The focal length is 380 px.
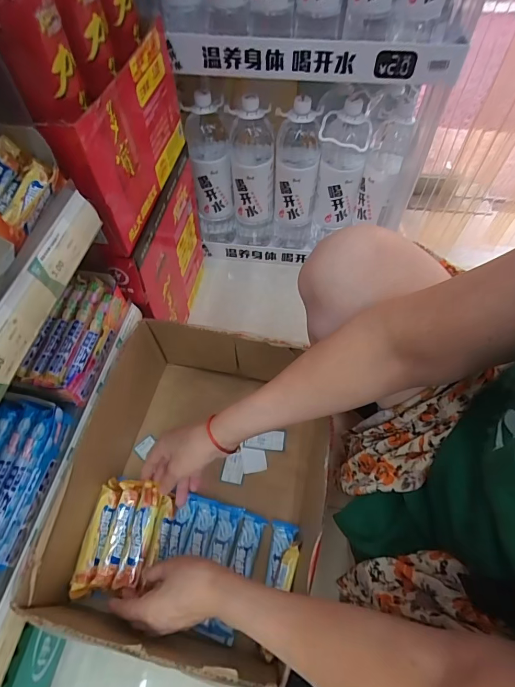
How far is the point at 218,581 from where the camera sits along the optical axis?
360 mm

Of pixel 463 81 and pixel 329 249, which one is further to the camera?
pixel 463 81

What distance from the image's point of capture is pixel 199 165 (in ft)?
2.479

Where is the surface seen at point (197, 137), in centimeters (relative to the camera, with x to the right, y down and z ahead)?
(-12.5, -42.7, 78.9)

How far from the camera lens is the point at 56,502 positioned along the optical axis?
42.2 cm

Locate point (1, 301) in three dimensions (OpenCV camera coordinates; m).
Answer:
(-0.209, -0.034, 0.309)

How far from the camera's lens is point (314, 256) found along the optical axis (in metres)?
0.381

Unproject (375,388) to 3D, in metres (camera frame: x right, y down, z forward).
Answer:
(0.104, 0.040, 0.336)

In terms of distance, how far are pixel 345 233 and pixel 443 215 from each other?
58.4cm

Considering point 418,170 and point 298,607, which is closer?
point 298,607

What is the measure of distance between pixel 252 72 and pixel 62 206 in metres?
0.410

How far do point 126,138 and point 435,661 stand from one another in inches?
22.11

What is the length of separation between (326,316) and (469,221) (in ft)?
2.126

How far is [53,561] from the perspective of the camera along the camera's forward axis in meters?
0.446

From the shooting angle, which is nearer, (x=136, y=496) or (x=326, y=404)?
(x=326, y=404)

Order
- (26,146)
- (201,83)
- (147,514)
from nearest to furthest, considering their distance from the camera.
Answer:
(26,146), (147,514), (201,83)

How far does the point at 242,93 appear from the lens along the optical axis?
671 mm

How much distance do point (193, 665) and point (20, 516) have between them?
8.86 inches

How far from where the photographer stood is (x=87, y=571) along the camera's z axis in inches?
17.92

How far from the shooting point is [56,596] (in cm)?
43.8

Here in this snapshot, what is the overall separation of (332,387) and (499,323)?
14.0 centimetres

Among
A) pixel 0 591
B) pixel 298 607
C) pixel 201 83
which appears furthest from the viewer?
pixel 201 83

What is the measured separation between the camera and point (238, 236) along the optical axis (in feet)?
3.103
